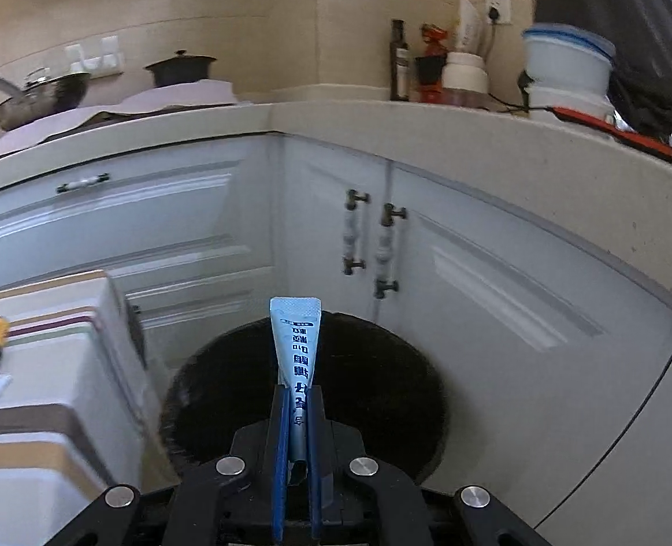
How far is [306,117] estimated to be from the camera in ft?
1.714

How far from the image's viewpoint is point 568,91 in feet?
1.480

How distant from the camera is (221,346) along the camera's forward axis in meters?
0.379

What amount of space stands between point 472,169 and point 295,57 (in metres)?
0.799

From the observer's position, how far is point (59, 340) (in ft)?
0.829

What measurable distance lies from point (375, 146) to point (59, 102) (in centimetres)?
82.8

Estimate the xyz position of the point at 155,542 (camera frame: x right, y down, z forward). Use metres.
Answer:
(-0.038, 0.058, 0.053)

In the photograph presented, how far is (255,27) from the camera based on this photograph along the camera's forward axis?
1.018 m

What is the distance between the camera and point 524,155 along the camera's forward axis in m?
0.200

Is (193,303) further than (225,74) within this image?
No

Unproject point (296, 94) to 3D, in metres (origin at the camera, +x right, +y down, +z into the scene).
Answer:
(-0.095, -0.479, 0.864)

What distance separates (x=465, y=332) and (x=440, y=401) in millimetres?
71

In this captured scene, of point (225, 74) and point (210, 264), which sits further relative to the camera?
point (225, 74)

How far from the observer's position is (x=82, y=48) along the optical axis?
742 mm

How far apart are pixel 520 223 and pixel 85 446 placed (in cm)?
36.9

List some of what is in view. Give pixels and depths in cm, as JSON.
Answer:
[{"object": "black trash bin", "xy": [384, 389], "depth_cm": 40.1}, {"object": "striped table", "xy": [26, 439], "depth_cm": 15.2}, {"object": "light blue tube", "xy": [296, 341], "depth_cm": 13.2}, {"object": "counter", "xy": [471, 133], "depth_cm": 23.9}]

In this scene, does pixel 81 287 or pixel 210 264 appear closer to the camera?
pixel 81 287

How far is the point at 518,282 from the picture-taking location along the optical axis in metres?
0.262
